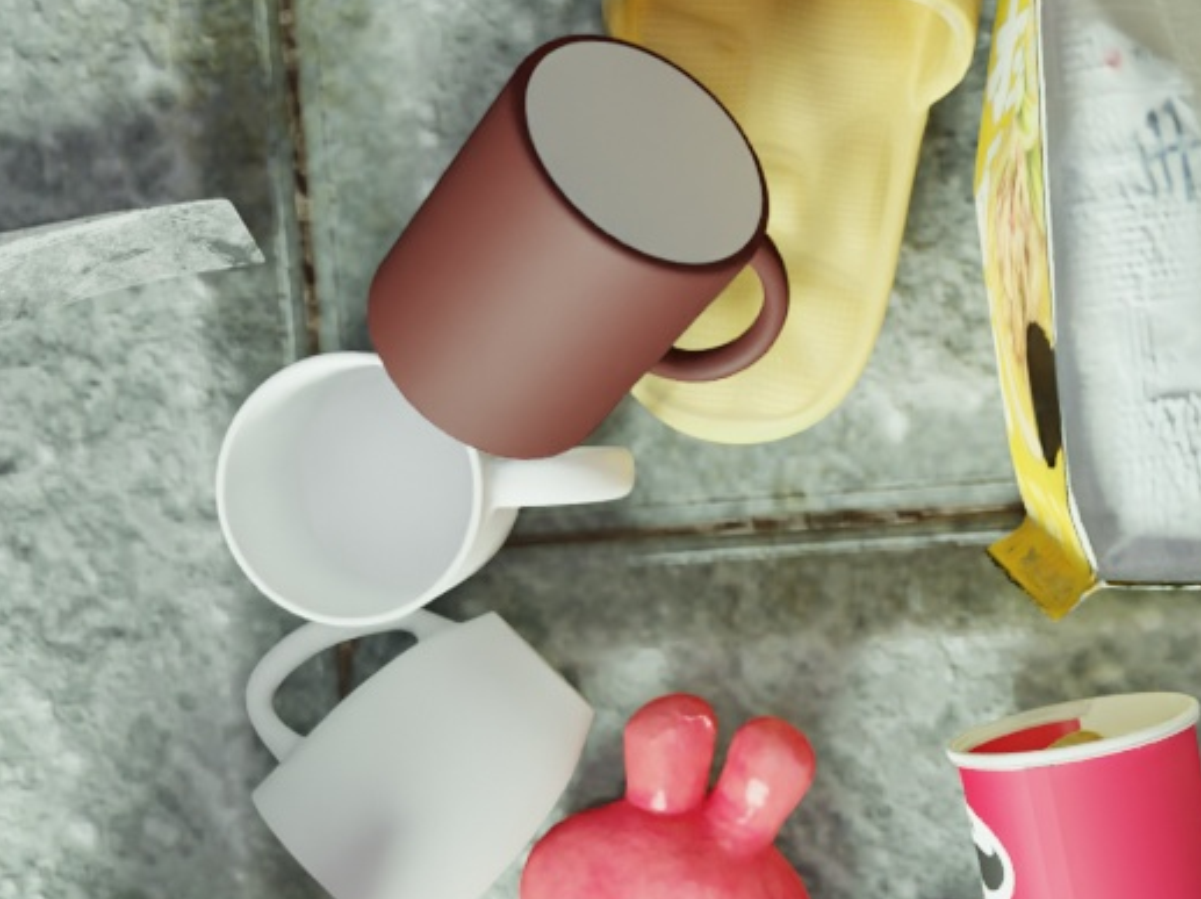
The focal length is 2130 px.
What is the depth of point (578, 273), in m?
0.515
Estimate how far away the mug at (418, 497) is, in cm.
61.4
